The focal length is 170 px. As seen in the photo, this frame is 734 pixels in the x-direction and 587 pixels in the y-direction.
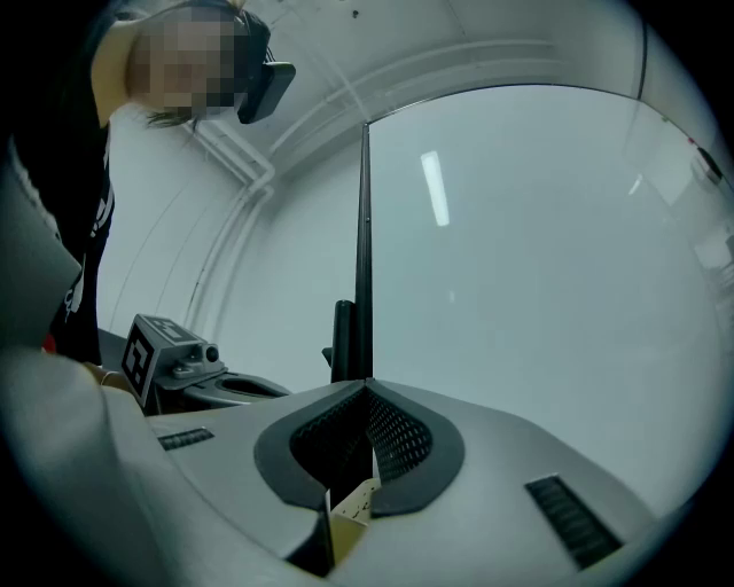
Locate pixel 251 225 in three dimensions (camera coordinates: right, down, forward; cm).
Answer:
(-108.4, -61.8, 139.2)

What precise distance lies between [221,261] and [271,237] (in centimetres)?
49.2

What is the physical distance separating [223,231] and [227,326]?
0.785m

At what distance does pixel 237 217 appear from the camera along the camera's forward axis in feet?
4.294

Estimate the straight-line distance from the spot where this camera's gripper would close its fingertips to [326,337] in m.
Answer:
0.691

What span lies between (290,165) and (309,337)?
197.8 cm

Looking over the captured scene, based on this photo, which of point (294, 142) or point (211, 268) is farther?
point (294, 142)

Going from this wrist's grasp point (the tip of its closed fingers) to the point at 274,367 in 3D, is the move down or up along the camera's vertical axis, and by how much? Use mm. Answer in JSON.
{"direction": "down", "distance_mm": 365}

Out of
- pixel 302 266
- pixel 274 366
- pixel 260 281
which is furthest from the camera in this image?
pixel 260 281

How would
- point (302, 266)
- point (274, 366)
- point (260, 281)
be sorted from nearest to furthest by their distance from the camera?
point (274, 366) < point (302, 266) < point (260, 281)

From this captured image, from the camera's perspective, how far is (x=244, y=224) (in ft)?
4.491

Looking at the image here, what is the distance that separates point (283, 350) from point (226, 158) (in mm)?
1796

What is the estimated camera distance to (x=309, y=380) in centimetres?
71.1

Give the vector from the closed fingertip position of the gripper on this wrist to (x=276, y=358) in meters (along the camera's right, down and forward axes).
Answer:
(-0.490, 0.315, 0.747)

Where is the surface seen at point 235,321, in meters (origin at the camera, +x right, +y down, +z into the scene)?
(-1.039, 0.240, 1.165)

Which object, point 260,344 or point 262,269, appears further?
point 262,269

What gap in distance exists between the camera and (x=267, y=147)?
1.454 m

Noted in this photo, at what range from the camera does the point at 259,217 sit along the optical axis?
4.950 feet

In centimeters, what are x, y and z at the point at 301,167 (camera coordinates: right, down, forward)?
(-81.6, -151.5, 179.1)

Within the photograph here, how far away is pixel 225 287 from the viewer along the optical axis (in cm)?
113.5

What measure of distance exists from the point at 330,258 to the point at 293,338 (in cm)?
48.0

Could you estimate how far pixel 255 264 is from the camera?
141.0cm

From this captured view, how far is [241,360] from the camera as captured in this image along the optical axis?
999mm

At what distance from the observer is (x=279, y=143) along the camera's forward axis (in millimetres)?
1203

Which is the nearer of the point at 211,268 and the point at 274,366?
the point at 274,366

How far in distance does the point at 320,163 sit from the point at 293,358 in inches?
81.19
